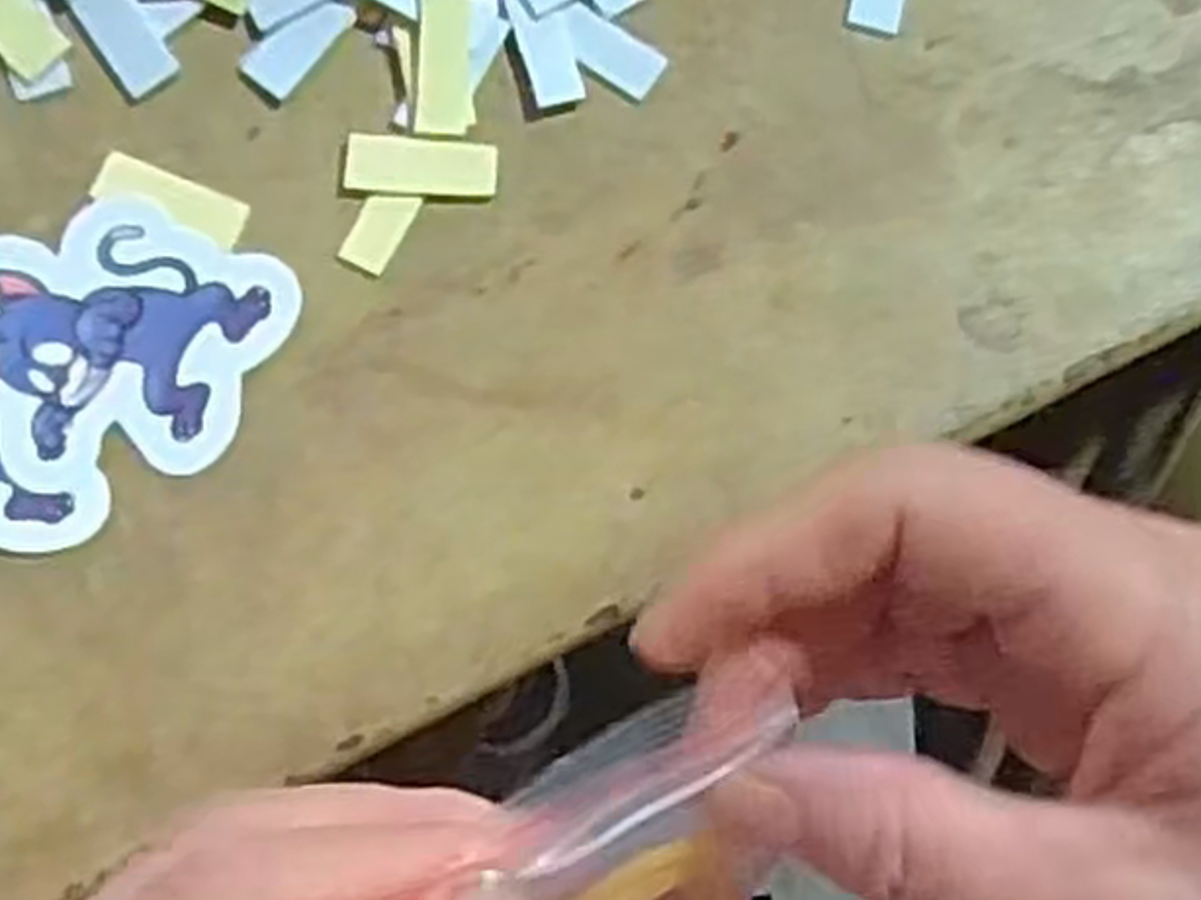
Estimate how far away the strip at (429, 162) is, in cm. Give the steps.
Edge pixels: (343, 162), (497, 170)
Actual size ~ 3.0 cm
Apparent size = sqrt((497 - 343)**2 + (170 - 162)**2) = 154 px
Focal length ~ 1430 px
Depth = focal length * actual size / apparent size = 1430 * 3.0 / 154 = 27.9 cm
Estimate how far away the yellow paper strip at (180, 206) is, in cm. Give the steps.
Edge pixels: (98, 171), (245, 227)
Actual size ~ 3.0 cm
Apparent size = sqrt((245 - 98)**2 + (227 - 171)**2) = 157 px
Depth = focal length * actual size / apparent size = 1430 * 3.0 / 157 = 27.3 cm
